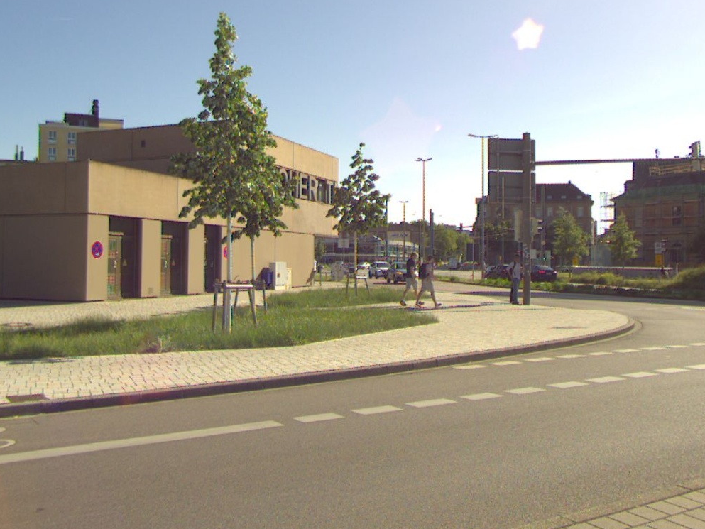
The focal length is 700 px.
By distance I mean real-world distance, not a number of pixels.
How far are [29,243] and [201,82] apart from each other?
13120 millimetres

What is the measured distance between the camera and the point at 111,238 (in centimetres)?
2419

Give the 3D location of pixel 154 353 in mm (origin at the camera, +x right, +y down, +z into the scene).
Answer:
(-2972, 1274, 10364)

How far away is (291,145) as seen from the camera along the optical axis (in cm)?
3729

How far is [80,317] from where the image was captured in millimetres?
16937

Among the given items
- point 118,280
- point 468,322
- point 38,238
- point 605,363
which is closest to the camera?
point 605,363

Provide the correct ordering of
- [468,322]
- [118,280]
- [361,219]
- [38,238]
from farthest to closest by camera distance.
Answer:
1. [361,219]
2. [118,280]
3. [38,238]
4. [468,322]

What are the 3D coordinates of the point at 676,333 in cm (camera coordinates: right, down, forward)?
(624, 127, 1402)

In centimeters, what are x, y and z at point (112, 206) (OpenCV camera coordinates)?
(-838, -193, 2382)

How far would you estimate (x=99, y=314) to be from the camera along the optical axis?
688 inches

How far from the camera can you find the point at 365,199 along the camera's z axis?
27839 mm

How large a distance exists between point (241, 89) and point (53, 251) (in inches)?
498

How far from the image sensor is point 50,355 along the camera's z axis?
402 inches

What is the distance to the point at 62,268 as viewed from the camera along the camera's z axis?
2286cm

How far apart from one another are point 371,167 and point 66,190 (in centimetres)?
1115

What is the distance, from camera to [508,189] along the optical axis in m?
27.0

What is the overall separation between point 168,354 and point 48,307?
1145 cm

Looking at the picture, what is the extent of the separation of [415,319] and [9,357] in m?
9.53

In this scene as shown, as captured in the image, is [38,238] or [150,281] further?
[150,281]

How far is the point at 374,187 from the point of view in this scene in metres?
26.2

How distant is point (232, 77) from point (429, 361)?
21.9 feet

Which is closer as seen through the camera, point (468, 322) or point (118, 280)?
point (468, 322)
